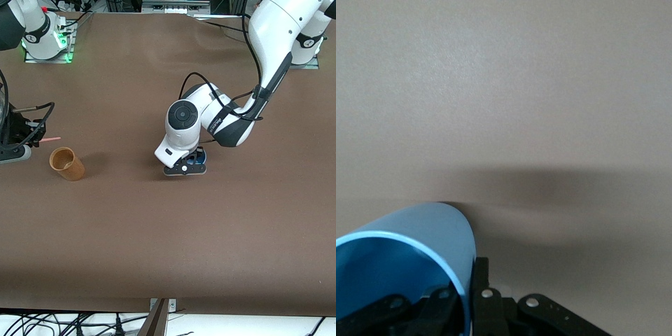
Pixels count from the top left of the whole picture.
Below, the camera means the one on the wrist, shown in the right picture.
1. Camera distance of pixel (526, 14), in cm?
Around 18 cm.
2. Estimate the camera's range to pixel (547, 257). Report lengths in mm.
219 mm.
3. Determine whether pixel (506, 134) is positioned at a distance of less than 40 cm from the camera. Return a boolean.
true
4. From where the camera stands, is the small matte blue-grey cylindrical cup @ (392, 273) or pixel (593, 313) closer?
Pretty sure it's the small matte blue-grey cylindrical cup @ (392, 273).
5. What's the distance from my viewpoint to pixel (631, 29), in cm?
Approximately 19 cm.
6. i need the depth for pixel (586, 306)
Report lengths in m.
0.23 m, roughly.
